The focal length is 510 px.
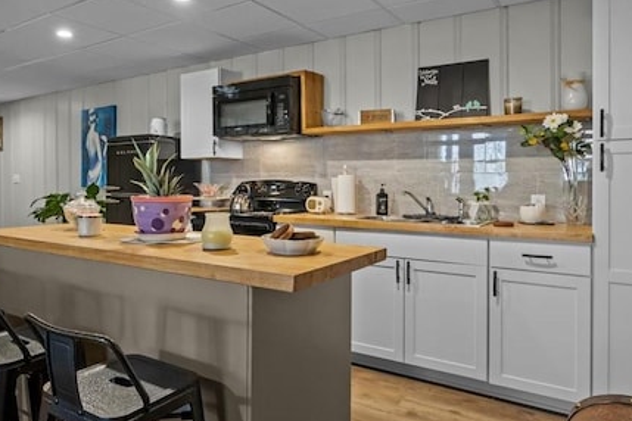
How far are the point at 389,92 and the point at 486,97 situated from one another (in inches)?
28.0

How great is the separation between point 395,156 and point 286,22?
130 cm

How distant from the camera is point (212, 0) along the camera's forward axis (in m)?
3.25

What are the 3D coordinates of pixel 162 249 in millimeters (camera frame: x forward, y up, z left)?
(1701, -133, 527)

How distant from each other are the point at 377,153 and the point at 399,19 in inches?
39.1

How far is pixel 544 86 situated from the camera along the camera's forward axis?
343cm

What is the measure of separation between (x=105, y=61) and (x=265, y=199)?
7.14ft

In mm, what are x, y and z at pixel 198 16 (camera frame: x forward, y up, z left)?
(3558, 1404, 855)

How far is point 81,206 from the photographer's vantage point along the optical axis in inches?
87.4

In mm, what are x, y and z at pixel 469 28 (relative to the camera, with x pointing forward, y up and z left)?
(3629, 1274, -1058)

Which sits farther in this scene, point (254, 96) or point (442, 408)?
point (254, 96)

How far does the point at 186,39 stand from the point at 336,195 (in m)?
1.80

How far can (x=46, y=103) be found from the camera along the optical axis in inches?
250

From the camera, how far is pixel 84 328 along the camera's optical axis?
194cm

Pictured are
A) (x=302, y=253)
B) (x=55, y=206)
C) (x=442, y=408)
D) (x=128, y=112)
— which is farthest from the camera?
(x=128, y=112)

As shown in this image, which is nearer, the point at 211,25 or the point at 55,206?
the point at 55,206

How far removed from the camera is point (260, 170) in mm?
4605

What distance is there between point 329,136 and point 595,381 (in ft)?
8.00

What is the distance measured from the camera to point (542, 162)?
11.3ft

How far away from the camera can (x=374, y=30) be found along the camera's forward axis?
3951mm

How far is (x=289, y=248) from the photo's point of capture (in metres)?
1.61

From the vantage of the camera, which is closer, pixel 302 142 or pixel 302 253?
pixel 302 253

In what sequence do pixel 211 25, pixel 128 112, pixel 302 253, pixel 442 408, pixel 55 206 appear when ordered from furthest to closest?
pixel 128 112 > pixel 211 25 > pixel 442 408 > pixel 55 206 > pixel 302 253
